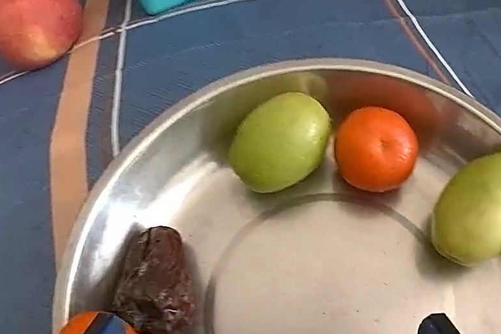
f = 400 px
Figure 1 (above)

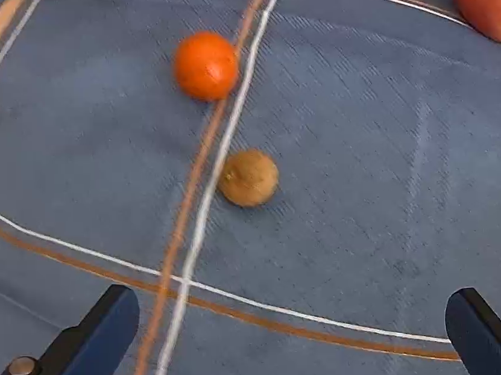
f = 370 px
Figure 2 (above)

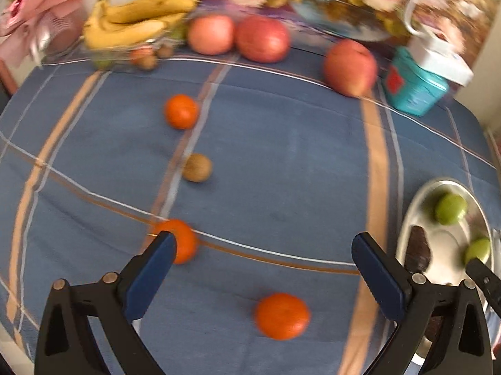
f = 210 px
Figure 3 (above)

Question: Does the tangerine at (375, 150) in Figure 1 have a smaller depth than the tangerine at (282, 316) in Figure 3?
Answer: Nope

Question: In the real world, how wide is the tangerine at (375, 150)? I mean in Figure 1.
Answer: 0.038 m

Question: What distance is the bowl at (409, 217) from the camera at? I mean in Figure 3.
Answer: 0.162 m

